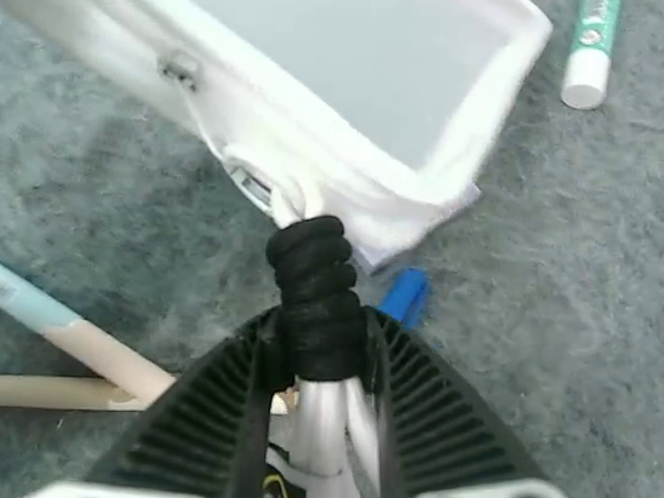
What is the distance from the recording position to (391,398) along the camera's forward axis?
0.332 feet

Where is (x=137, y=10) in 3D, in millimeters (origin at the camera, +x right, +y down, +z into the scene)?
(-48, -59, 138)

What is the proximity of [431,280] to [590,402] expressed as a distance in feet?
0.278

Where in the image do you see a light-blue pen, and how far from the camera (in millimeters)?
[21,297], 221 millimeters

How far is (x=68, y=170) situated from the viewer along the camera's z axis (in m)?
0.238

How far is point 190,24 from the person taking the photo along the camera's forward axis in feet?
0.446

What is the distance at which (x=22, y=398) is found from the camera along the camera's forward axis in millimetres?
211

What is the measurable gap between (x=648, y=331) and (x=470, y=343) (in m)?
0.085

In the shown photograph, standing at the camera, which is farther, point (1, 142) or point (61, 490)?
point (1, 142)

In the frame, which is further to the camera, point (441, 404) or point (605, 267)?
point (605, 267)

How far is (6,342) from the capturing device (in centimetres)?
21.7

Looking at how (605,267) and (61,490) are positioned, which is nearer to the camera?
(61,490)

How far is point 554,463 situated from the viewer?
0.221 metres

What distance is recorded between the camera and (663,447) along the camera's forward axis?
227 mm

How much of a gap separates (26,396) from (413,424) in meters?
0.175

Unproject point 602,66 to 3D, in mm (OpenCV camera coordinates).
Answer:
(136, -92, 267)

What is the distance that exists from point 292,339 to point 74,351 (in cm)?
13.3

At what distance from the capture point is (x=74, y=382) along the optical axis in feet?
0.697
